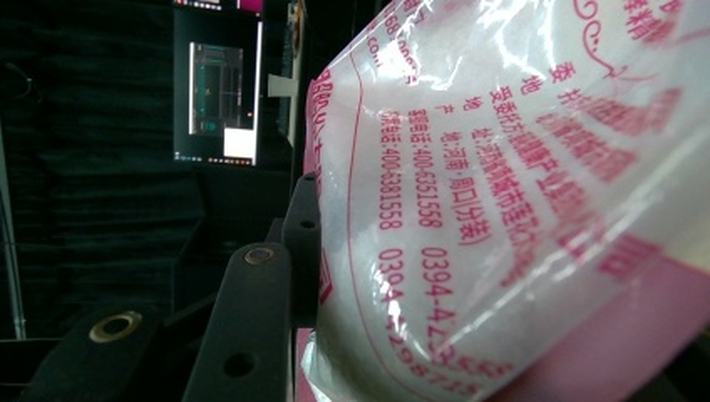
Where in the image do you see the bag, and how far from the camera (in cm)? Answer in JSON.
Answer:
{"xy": [521, 191], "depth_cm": 7.4}

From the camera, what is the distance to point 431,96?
0.376ft

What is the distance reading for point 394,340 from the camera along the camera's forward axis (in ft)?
0.22

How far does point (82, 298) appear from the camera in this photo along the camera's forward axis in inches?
86.42

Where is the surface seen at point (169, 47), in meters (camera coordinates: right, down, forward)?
(-0.988, -0.820, 1.927)

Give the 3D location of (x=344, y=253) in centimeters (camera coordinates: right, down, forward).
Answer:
(-0.2, 1.2, 8.2)

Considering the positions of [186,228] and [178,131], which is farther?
[186,228]

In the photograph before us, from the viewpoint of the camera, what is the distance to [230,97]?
1.79 m

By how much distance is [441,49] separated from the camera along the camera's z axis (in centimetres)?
12.0

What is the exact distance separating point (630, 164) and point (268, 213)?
2032 millimetres

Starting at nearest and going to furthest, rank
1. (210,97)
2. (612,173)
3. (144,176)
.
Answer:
(612,173)
(210,97)
(144,176)

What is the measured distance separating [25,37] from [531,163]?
260.4 cm

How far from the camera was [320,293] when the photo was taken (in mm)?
84

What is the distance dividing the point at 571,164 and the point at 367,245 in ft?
0.14

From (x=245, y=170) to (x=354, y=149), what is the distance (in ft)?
6.21

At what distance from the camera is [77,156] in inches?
79.27

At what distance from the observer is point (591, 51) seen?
0.08 m

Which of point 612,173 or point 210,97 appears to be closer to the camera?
point 612,173
